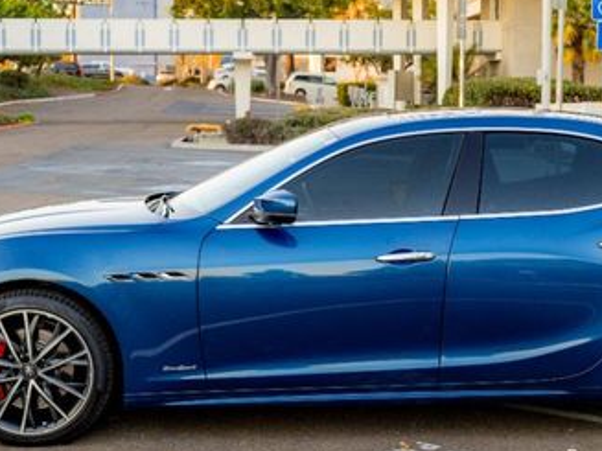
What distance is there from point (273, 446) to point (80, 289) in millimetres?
1186

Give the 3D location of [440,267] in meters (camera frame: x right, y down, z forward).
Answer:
(0.67, 0.20, 6.91)

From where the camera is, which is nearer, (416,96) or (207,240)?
(207,240)

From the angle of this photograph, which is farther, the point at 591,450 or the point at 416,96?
the point at 416,96

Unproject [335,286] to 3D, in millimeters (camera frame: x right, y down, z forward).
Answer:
(165, 287, 6885)

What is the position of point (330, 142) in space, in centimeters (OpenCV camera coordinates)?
(15, -41, 722)

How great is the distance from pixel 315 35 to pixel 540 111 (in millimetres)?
49671

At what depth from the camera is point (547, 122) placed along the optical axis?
23.9 feet

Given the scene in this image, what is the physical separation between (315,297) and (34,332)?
134 cm

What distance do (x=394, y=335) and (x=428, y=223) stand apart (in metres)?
0.56

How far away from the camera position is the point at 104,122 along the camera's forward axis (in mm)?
53689

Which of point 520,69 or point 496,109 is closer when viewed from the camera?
point 496,109

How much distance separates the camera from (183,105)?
72.6 metres

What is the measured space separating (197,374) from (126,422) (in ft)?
2.43

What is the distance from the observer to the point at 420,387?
275 inches

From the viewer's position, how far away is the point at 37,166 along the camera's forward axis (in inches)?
1123

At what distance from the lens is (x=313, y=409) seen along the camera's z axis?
7751 millimetres

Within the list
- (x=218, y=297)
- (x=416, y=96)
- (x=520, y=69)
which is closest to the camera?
(x=218, y=297)

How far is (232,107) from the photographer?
6969 cm

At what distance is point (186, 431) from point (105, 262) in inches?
39.0

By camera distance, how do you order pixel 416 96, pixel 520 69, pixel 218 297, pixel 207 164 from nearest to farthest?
pixel 218 297 → pixel 207 164 → pixel 520 69 → pixel 416 96

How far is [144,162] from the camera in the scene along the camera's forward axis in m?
29.9

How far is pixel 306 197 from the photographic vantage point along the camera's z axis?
708 centimetres
